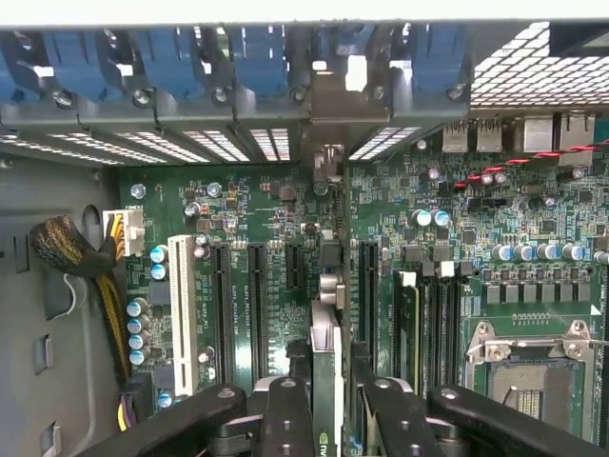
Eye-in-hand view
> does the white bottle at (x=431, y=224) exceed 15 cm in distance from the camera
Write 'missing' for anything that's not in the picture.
missing
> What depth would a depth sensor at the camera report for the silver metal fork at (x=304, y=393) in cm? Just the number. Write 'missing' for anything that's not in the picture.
missing
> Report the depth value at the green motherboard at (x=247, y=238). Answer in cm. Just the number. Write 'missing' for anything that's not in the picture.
20.8
